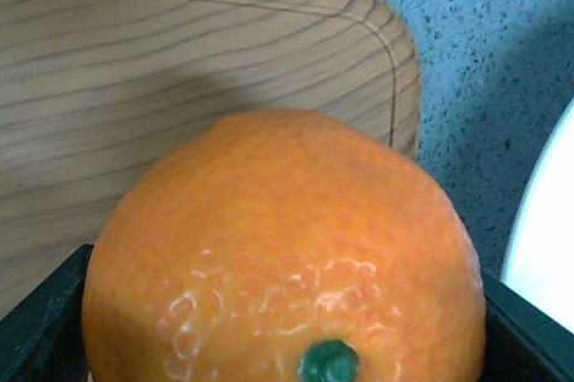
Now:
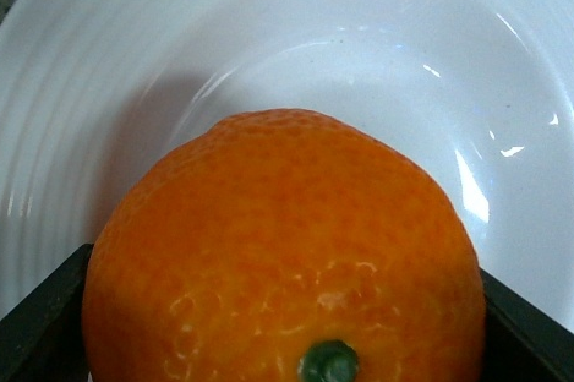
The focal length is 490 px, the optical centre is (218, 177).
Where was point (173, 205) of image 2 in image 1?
moved
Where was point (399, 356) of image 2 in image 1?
moved
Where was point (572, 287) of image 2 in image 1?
out of view
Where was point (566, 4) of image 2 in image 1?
out of view
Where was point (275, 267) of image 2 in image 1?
moved
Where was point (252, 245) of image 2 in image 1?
moved
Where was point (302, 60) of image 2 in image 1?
out of view
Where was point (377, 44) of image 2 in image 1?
out of view
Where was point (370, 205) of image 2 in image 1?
moved
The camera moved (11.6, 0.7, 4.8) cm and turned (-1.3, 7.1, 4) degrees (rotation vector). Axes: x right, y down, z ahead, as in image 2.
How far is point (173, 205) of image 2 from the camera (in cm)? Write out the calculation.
Same point in image 1: it moved, so can't triangulate
Depth by eye ≈ 7.2 cm
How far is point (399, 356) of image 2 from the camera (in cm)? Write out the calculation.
Same point in image 1: it moved, so can't triangulate
Depth by eye ≈ 6.5 cm
